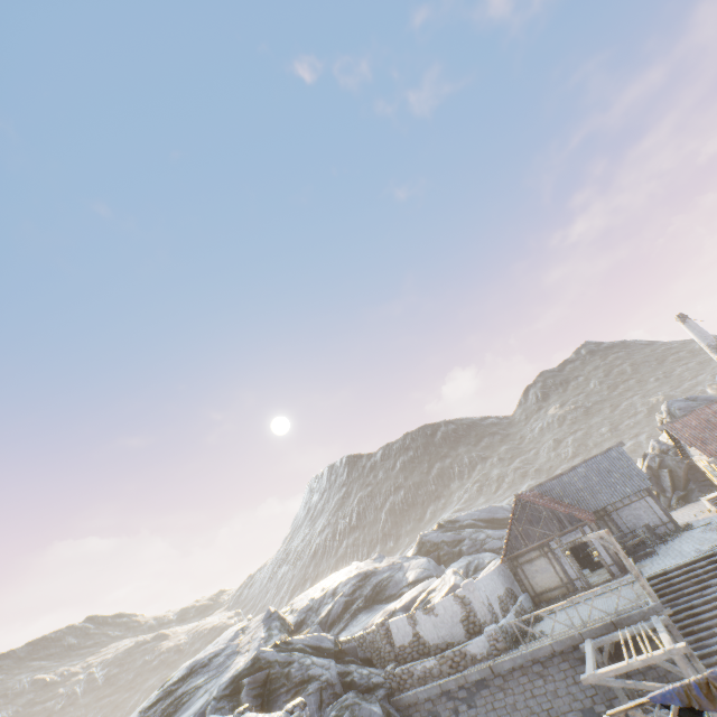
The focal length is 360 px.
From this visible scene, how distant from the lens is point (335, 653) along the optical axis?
69.7 ft

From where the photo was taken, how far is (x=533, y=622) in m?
19.5

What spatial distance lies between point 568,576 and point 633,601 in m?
6.61

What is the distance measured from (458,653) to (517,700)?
2908 millimetres

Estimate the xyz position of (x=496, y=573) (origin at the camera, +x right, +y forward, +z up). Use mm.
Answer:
(8521, 22078, -13212)

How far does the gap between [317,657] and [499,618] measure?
10693 millimetres

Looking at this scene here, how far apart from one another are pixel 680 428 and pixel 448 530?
84.4 ft

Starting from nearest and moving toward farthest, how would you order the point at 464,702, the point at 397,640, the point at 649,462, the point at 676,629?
the point at 676,629 < the point at 464,702 < the point at 397,640 < the point at 649,462

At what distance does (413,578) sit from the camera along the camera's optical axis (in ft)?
105

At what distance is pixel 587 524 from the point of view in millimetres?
21500

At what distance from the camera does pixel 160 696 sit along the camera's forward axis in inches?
957

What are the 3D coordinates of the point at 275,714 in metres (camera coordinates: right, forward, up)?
(-3.00, 12.91, -12.81)

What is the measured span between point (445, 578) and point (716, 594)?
15.4 metres

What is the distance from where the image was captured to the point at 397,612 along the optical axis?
26.0 meters

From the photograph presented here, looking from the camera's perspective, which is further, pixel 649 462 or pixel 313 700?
pixel 649 462

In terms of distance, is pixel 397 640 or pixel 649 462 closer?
pixel 397 640

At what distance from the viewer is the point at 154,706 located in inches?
942

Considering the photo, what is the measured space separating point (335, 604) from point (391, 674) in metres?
11.9

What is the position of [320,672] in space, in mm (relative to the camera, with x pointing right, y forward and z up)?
(-2019, 19281, -16901)

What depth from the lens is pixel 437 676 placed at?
1844cm

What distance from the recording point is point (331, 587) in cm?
3322

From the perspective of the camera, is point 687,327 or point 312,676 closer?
point 312,676

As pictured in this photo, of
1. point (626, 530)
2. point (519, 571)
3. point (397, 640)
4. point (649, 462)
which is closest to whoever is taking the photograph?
point (397, 640)
